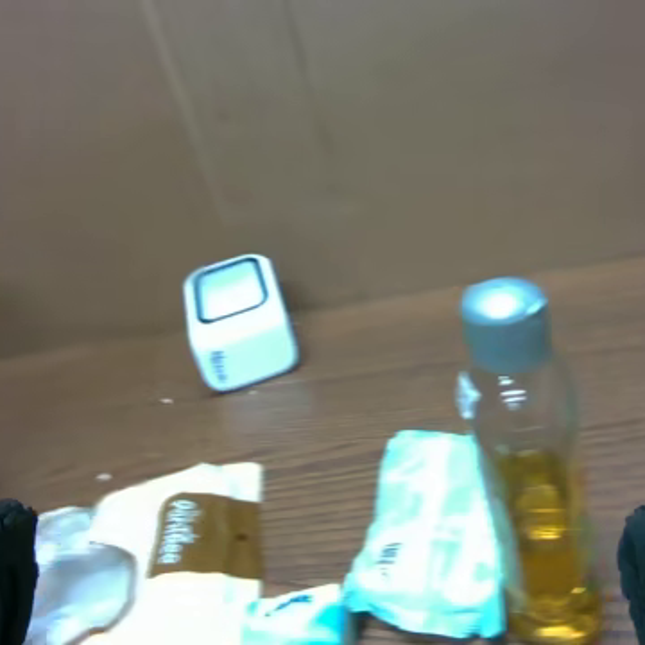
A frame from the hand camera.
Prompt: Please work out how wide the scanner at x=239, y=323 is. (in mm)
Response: About 93 millimeters, judging by the image.

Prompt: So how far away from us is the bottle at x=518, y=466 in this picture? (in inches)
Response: Roughly 8.5 inches from the viewpoint.

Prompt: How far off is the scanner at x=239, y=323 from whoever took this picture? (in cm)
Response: Estimated at 53.3 centimeters.

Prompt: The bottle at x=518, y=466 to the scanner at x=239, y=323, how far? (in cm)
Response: That's roughly 35.9 centimeters.

